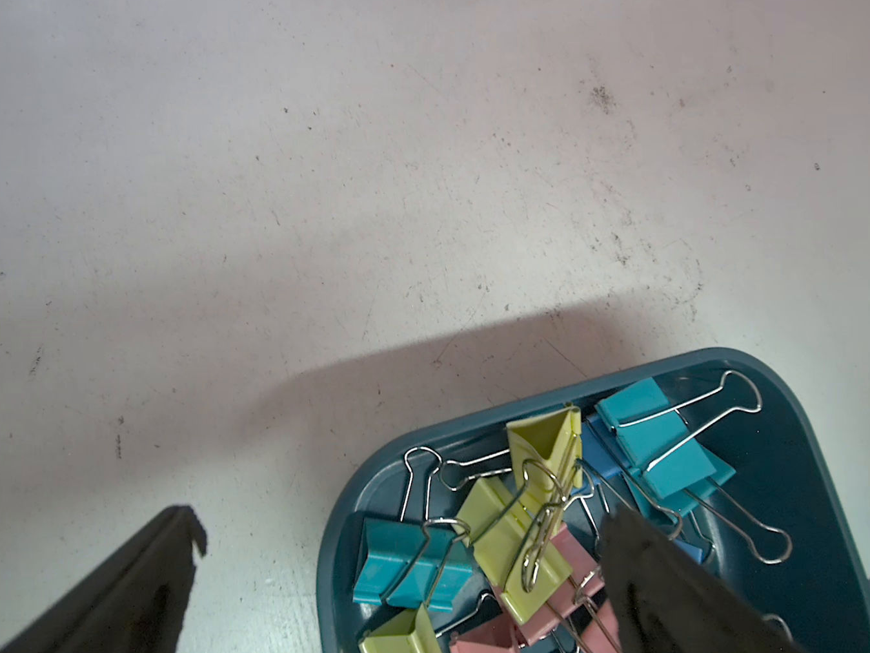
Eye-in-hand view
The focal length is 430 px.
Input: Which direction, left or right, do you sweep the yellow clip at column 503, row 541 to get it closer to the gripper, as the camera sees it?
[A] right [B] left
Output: B
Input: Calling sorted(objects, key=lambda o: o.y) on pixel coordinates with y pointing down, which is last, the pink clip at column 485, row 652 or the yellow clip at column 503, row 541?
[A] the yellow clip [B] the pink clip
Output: B
